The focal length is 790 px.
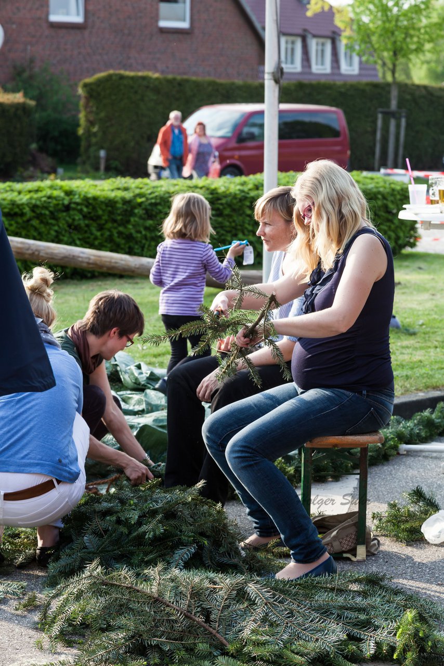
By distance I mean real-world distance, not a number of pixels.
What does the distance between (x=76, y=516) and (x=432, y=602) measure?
145 cm

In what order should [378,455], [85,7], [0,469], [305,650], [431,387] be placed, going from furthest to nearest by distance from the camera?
[85,7]
[431,387]
[378,455]
[0,469]
[305,650]

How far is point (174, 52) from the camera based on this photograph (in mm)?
27250

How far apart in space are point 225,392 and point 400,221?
29.6ft

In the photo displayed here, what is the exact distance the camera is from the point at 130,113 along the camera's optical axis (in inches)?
893

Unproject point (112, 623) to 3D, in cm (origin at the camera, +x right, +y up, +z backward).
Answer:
(-36, -94, -255)

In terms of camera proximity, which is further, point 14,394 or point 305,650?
point 14,394

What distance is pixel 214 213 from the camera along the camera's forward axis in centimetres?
1080

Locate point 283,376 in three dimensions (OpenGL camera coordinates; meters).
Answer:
(0.25, -0.18, -3.23)

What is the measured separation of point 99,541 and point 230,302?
47.8 inches

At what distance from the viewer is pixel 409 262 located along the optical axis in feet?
38.5

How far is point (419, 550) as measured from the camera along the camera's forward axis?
11.6 ft

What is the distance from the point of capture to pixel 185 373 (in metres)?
3.88

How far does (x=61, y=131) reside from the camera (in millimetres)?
24906

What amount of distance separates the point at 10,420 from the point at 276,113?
3.64m

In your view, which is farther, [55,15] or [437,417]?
[55,15]

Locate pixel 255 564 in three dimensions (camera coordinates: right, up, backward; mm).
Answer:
(136, -942, -3195)

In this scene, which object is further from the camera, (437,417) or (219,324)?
(437,417)

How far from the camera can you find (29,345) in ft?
7.42

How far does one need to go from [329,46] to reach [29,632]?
3760 cm

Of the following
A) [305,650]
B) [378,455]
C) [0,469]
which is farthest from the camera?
[378,455]

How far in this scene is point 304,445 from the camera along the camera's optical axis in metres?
3.29

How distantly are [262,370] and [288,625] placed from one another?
147 centimetres
